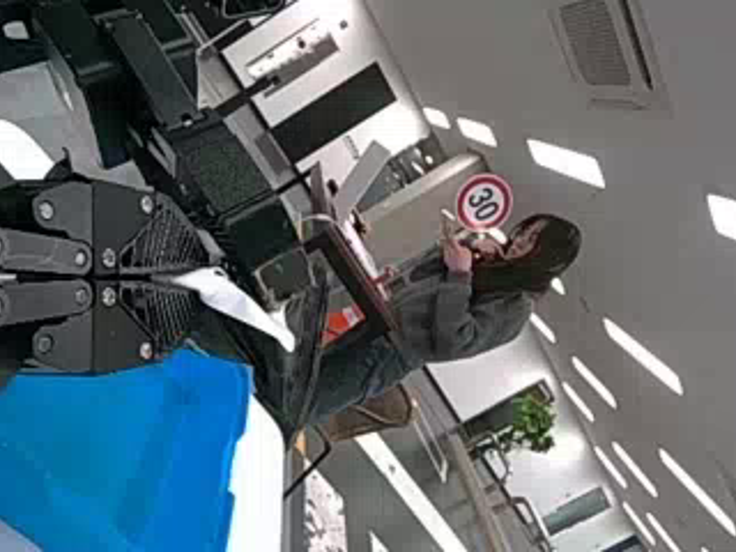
How far does point (180, 468) lie from the point of view of this shot (cm)? Roughly is fine.
About 50 cm
How far does point (224, 438) lie from the point of view of this shot (cm)? Roughly is fine.
About 53 cm
How far does point (58, 530) lie from the point of view of this shot (cm)? Roughly is fine.
About 33 cm
